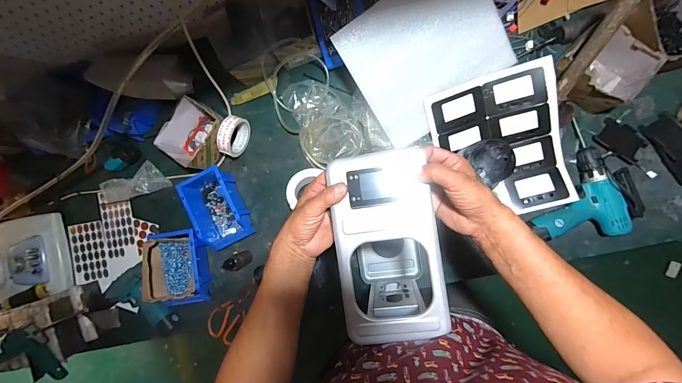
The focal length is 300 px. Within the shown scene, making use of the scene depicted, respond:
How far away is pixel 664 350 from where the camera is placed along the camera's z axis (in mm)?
305

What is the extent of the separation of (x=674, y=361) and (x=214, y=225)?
806 millimetres

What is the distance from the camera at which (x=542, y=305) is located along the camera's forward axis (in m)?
0.35

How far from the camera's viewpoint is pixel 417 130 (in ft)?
2.18

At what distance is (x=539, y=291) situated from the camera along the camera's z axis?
0.35m

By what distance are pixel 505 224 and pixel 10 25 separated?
3.235 feet

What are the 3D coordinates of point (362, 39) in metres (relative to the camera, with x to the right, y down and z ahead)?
(0.042, -0.295, 0.584)

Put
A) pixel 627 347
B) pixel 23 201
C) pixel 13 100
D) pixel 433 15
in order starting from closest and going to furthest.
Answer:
pixel 627 347 < pixel 433 15 < pixel 13 100 < pixel 23 201

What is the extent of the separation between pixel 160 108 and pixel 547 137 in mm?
911

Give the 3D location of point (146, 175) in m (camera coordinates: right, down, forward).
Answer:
(-0.504, -0.042, 0.781)

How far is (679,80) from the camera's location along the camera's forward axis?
636 mm

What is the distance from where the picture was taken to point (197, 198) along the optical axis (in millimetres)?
748

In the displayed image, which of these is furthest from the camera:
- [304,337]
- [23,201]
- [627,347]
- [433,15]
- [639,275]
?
[639,275]

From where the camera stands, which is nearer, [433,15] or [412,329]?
[412,329]

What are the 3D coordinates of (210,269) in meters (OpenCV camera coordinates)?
(-0.334, 0.201, 0.773)

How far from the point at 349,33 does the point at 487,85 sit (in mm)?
307

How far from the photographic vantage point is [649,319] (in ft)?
4.23

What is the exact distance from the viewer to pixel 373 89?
2.049 feet

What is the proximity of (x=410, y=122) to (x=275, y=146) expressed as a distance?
0.34 meters

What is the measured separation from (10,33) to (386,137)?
82.7cm

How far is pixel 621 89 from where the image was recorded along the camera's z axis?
0.64 m

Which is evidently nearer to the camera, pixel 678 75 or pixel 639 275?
pixel 678 75

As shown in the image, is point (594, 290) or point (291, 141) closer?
point (594, 290)
